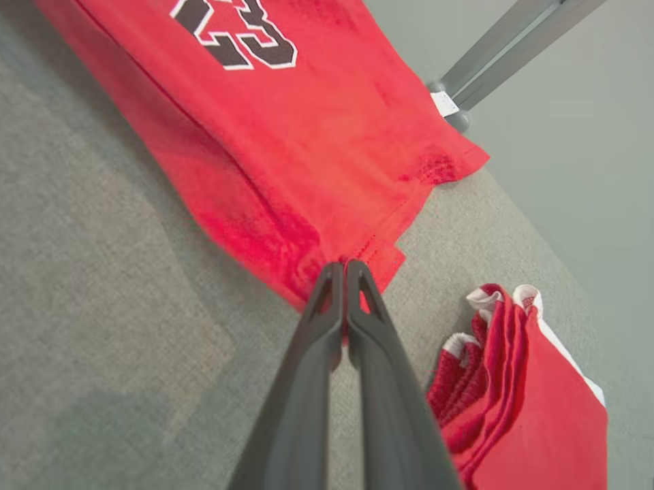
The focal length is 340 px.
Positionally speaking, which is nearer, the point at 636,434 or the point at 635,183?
the point at 636,434

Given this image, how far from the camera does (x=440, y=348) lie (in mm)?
220

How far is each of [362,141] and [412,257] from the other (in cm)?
8.8

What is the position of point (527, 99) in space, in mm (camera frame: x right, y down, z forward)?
(316, -229, 515)

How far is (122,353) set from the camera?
5.61 inches

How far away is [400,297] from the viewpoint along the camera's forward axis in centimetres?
21.7

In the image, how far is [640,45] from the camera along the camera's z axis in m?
0.40

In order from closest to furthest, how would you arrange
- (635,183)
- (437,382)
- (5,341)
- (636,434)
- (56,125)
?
(5,341)
(56,125)
(437,382)
(636,434)
(635,183)

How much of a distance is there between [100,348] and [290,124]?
0.15 m

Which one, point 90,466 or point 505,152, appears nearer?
point 90,466

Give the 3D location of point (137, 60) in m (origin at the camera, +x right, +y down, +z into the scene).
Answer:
(-0.084, -0.082, 0.147)

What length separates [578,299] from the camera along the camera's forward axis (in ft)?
1.12

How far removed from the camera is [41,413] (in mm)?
126

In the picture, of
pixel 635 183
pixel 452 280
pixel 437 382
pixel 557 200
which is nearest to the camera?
pixel 437 382

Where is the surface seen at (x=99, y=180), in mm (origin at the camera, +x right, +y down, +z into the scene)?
(-107, -30, 157)

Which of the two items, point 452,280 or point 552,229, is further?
point 552,229

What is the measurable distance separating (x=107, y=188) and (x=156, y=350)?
79 mm

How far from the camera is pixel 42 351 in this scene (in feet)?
0.43

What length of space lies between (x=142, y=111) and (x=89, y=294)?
0.09m

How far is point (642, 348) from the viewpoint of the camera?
0.64 meters

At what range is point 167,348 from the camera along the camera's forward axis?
0.15 metres

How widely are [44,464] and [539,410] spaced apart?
0.25 metres

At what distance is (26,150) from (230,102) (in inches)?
3.71
